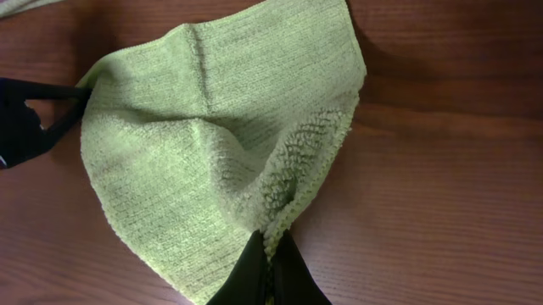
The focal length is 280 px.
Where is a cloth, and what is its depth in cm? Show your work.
Location: (223, 102)
Endpoints: (101, 201), (357, 96)
Size in the image = √((357 - 101)² + (201 - 96)²) = 277 px
Physical size ≈ 26.0 cm
Depth = focal length × physical size / size in the image = 280 × 26.0 / 277 = 26.3 cm
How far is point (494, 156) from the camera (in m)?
0.205
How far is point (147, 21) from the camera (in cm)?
28.6
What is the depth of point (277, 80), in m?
0.245
